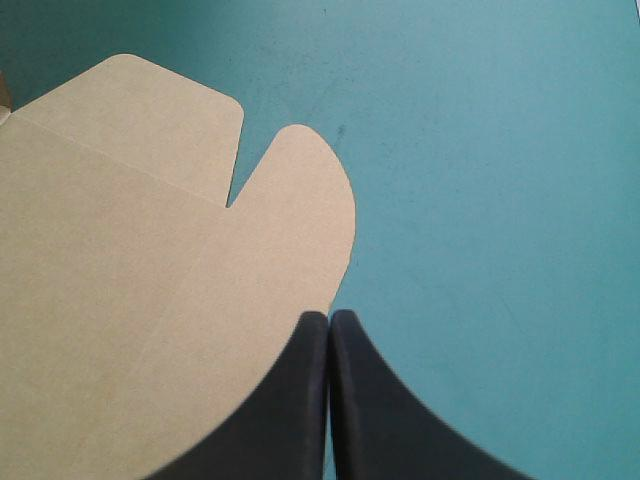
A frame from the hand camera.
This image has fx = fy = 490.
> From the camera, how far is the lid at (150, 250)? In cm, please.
34.8
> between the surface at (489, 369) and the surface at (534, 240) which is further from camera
surface at (534, 240)
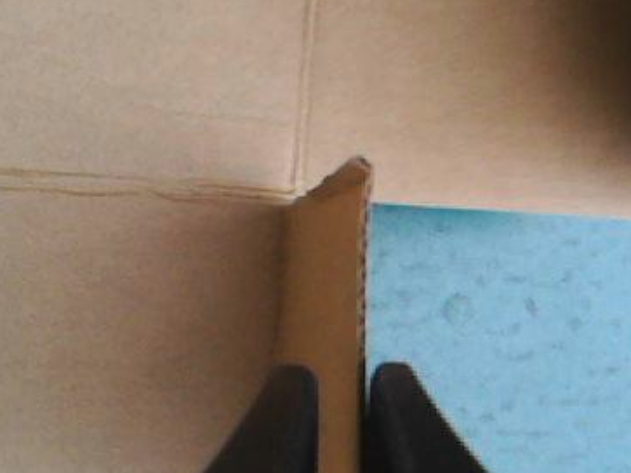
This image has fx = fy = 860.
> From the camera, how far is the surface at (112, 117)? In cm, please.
21.2
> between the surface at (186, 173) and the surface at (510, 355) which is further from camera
surface at (510, 355)
